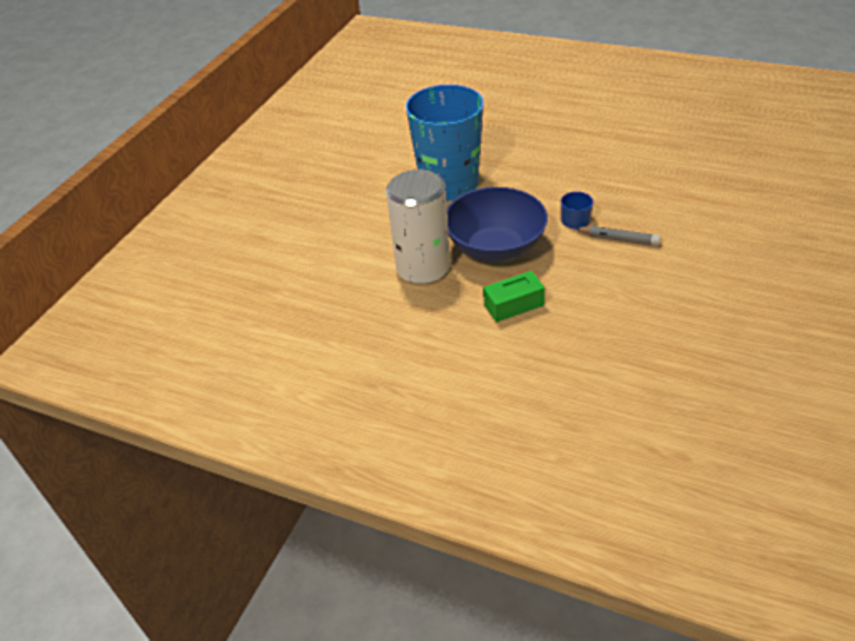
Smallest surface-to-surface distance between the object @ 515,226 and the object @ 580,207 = 33 mm
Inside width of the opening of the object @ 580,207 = 38 mm
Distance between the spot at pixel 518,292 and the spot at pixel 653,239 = 197 mm
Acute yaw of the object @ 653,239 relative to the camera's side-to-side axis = 18°
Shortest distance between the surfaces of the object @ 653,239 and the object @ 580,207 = 7 mm
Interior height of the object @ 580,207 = 27 mm
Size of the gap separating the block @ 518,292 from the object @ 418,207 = 66 mm
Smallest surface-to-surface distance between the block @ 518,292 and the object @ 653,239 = 115 mm
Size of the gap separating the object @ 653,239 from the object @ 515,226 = 50 mm
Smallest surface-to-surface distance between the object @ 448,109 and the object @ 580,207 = 121 mm
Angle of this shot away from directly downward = 45°
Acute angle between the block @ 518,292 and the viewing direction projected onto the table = 71°
